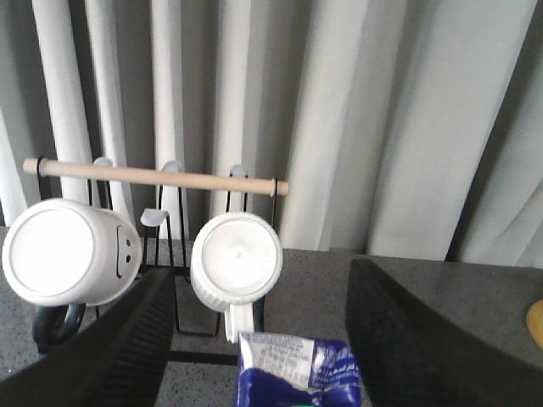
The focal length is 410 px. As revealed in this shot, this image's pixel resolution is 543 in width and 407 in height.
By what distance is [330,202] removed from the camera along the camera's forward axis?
1.870 feet

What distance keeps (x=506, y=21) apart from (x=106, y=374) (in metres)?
0.515

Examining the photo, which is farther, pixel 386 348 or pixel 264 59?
pixel 264 59

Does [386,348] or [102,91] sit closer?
[386,348]

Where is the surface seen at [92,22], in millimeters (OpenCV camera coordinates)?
(-186, -168, 434)

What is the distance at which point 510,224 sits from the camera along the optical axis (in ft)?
1.917

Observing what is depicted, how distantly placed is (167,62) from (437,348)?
0.451m

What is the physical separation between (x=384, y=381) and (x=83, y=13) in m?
0.476

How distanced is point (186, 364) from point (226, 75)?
31.6cm

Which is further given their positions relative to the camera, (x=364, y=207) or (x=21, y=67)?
(x=364, y=207)

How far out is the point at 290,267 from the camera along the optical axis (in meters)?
0.572

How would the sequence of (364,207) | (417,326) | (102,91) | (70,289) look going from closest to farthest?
(417,326) < (70,289) < (102,91) < (364,207)

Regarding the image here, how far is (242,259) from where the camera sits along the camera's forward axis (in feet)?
1.103

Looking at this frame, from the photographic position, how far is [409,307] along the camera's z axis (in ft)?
0.283

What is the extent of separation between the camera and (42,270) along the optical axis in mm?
333

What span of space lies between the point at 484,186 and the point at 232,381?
1.372 feet

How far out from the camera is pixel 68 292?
329 millimetres

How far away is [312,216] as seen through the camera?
58.5cm

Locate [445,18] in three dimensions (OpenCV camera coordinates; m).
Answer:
(0.194, -0.186, 0.468)

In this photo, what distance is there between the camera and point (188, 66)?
49.0cm

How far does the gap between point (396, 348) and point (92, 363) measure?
0.182 ft

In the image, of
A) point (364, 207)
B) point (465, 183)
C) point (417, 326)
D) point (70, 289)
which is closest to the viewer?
point (417, 326)

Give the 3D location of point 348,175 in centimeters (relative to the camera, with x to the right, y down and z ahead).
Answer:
(10.4, -1.2, 56.7)
